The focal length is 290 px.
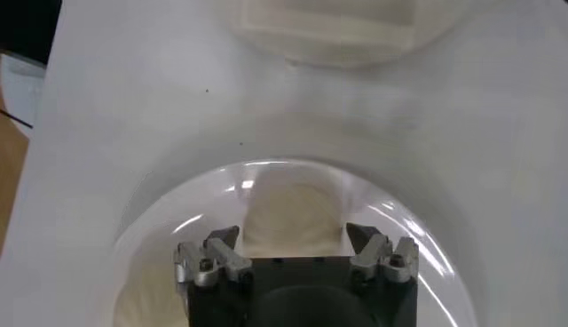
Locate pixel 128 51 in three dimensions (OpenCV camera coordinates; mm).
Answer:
(-152, -113, 279)

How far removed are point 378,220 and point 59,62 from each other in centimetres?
33.4

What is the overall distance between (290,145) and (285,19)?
119mm

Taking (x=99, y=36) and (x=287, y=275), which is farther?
(x=99, y=36)

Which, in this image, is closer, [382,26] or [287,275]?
[287,275]

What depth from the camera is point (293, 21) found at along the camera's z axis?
273 mm

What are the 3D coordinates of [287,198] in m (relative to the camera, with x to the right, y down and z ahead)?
(0.001, 0.025, 0.241)

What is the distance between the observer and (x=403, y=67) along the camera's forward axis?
269 millimetres

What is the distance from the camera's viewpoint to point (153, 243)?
9.64 inches

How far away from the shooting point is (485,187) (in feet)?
0.844

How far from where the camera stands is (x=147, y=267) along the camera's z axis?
245 mm

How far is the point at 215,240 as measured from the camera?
0.177 metres

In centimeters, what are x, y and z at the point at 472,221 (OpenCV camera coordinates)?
(16.4, 4.7, 25.5)

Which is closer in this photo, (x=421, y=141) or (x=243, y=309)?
(x=243, y=309)

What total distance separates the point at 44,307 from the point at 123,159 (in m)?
0.151

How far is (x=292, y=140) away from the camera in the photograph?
10.52 inches

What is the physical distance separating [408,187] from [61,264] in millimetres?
323

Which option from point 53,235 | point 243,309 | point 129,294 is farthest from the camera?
point 53,235

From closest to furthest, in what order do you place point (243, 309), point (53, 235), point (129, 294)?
point (243, 309)
point (129, 294)
point (53, 235)

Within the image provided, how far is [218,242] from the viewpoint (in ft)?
0.574

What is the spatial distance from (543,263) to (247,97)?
299mm

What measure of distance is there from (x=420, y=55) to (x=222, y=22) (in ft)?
0.619

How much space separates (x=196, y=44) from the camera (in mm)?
277
